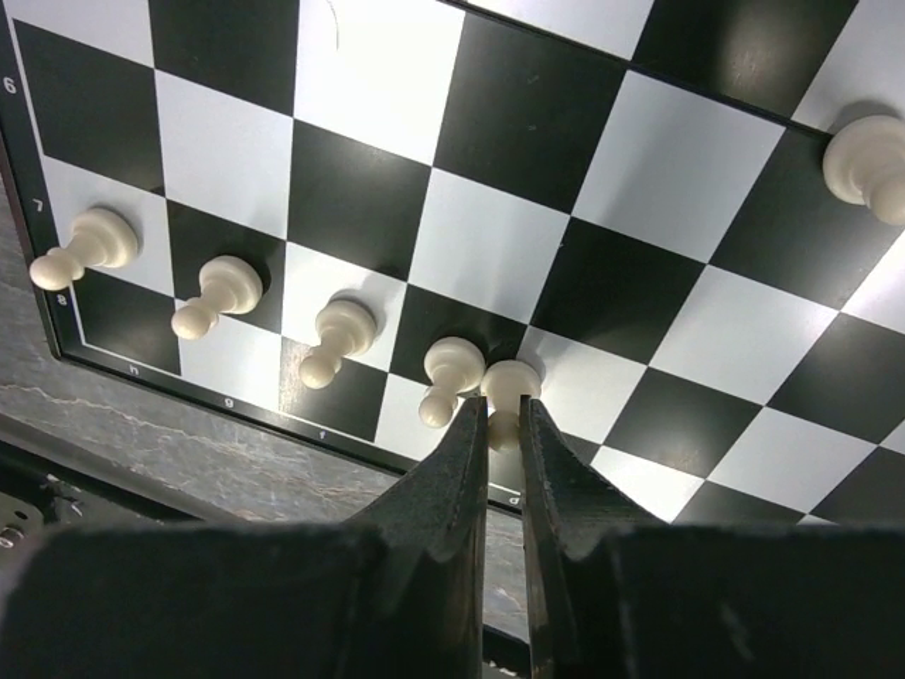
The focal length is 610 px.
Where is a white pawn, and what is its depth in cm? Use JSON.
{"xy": [103, 244], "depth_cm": 15.2}
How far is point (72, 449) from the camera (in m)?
0.257
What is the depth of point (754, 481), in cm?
17.0
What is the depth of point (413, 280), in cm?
15.0
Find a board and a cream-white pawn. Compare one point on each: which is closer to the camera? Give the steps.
Board: pixel (521, 170), depth ≈ 12.7 cm
Cream-white pawn: pixel (345, 324), depth ≈ 15.5 cm
Depths: 12.7 < 15.5
Closer: board
